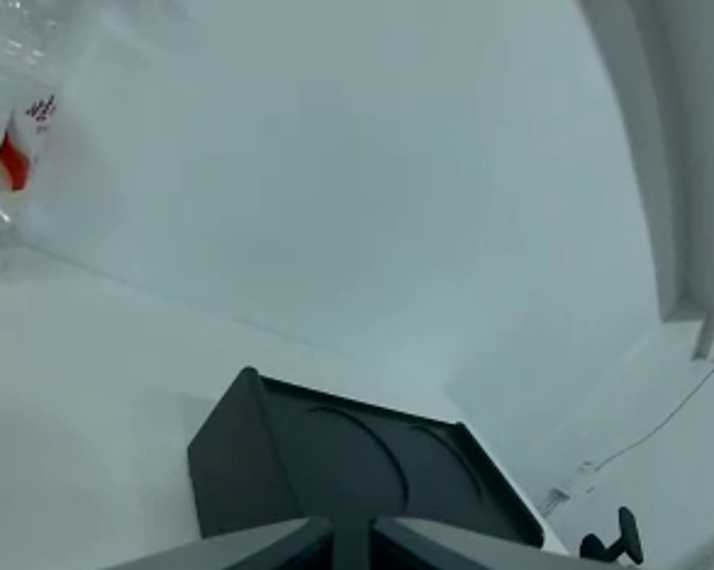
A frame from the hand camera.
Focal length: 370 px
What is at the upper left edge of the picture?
Clear plastic packaging with red on it
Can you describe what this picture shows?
A wrist or gripper camera looks over a plain pale surface with a dark, boxy object near the gripper's fingers, some clear plastic packaging at the left, and a thin cable at the right.
point (x=444, y=261) further from lens than point (x=59, y=317)
Reply YES or NO.
YES.
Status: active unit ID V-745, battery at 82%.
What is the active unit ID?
The active unit ID is V-745.
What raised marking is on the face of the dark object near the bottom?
Two curved lines
please estimate depth for the point located at (x=352, y=459)
I'd estimate 188 mm.
Tell me the distance from the camera to point (x=622, y=310).
Approximately 889 mm.
For point (x=422, y=264) and point (x=281, y=256), how much farther from the camera is the first?
The gap is 96 mm.
